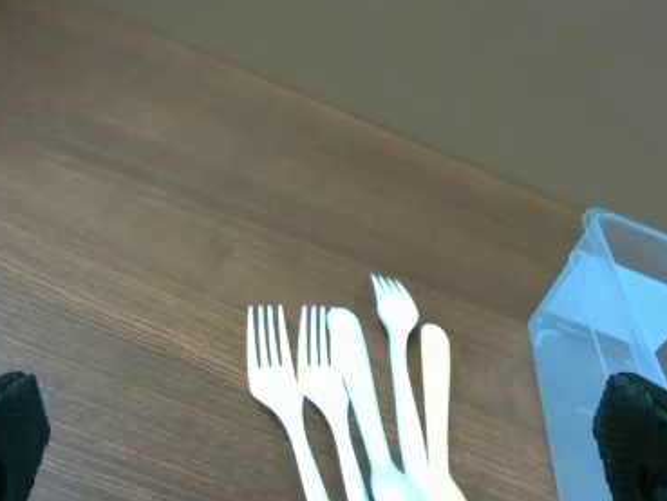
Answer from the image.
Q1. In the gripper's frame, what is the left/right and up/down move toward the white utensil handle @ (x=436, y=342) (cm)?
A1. Go 6.9cm right and 17.5cm down.

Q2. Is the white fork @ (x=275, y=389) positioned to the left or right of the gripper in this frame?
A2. Looks like left.

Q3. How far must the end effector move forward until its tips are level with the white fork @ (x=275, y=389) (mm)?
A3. Estimated 157mm.

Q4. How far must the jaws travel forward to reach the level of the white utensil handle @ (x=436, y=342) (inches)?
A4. Approx. 8.6in.

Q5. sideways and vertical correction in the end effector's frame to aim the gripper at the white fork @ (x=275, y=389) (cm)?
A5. Go 2.6cm left and 15.3cm down.

